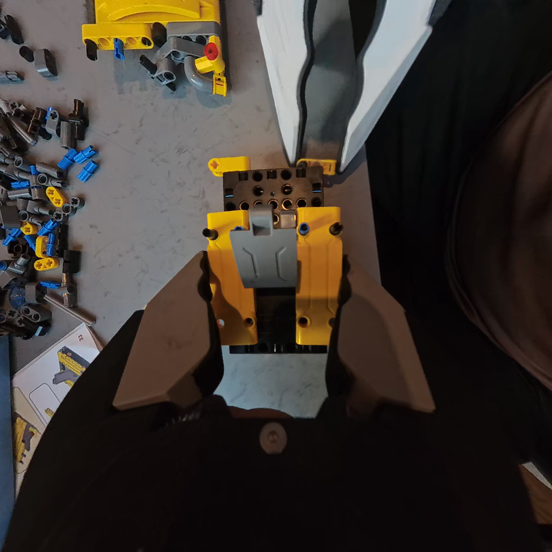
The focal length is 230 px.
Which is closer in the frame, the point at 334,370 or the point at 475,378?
the point at 334,370

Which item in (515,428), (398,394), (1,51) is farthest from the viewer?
(515,428)

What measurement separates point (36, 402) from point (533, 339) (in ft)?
1.301

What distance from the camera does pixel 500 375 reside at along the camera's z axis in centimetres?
23.5

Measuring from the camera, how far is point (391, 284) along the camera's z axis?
0.269m

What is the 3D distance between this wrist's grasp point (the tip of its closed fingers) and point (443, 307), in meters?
0.211

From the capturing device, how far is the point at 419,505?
0.041 metres

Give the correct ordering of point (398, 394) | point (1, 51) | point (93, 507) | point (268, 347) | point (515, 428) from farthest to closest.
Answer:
point (515, 428), point (1, 51), point (268, 347), point (398, 394), point (93, 507)

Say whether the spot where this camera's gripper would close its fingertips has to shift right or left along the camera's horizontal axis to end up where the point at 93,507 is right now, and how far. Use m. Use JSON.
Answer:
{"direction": "left", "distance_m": 0.032}

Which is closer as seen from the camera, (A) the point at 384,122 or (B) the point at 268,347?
(B) the point at 268,347

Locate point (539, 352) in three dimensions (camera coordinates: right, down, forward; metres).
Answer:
(0.227, 0.066, 0.199)

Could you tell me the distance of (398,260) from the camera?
272 millimetres

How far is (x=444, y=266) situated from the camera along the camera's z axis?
25.4 cm

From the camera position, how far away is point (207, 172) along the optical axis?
0.514ft

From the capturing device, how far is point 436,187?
242 mm

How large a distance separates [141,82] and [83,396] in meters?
0.193

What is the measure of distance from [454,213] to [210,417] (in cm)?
29.1

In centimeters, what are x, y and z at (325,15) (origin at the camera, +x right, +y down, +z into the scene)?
(3.1, -16.5, 14.7)

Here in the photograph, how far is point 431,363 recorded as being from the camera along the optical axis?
0.229ft

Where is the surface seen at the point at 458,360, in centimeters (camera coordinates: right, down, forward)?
(19.2, 8.9, 24.3)

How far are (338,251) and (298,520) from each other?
10.1 centimetres

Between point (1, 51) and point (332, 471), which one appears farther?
point (1, 51)

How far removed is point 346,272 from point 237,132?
0.386ft

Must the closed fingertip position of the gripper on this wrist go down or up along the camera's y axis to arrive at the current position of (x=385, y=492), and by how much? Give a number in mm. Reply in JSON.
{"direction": "down", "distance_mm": 55}

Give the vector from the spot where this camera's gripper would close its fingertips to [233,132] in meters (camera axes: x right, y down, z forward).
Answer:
(-0.028, -0.080, 0.002)

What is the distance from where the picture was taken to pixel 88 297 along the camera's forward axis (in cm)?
16.6

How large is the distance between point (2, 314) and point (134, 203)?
126 mm
